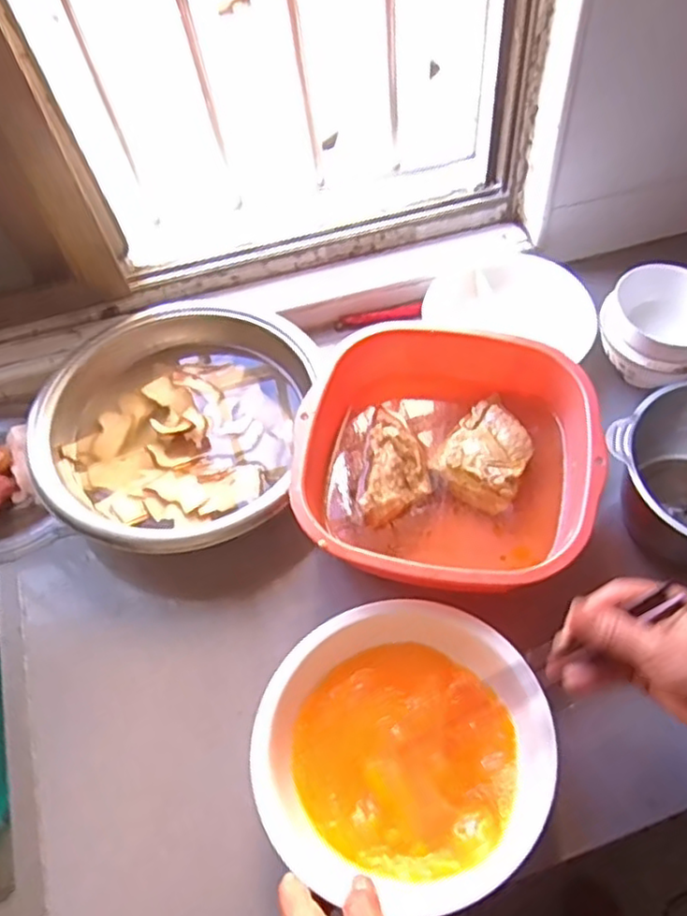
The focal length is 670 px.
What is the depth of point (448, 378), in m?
0.58
